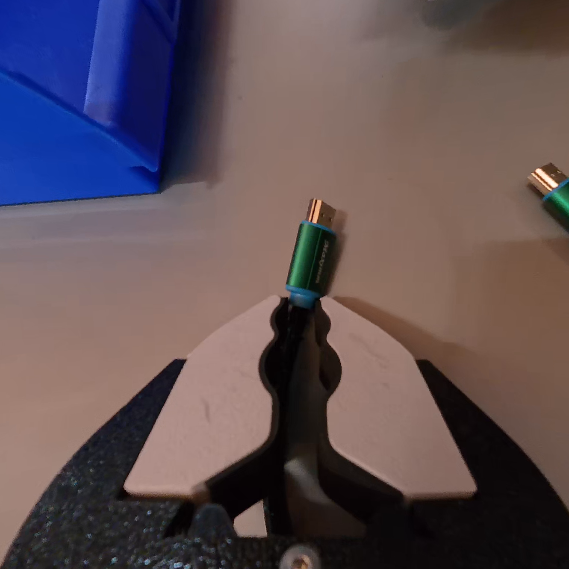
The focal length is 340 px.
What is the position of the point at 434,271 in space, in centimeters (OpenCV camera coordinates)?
(6.1, -0.4, 13.7)

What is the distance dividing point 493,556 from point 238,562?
0.039 meters

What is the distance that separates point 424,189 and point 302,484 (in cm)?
13.1

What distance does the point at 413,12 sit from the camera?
6.74 inches

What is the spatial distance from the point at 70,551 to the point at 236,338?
2.36 inches

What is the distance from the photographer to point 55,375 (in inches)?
6.90

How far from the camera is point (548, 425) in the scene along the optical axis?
11.0 centimetres

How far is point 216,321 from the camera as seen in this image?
0.158 meters

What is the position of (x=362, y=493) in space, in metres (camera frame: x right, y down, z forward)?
(0.016, 0.042, 0.062)

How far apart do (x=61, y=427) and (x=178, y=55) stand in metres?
0.201

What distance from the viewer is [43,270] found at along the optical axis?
0.195 m

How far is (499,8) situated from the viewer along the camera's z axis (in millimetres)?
159

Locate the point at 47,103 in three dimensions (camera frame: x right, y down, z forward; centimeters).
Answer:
(-7.0, -5.2, 11.6)

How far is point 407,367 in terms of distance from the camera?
87 mm

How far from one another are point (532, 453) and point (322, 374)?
81mm

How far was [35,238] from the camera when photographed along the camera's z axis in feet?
0.663

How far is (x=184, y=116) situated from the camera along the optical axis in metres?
0.194

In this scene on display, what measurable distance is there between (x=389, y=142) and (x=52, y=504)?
16.5 cm
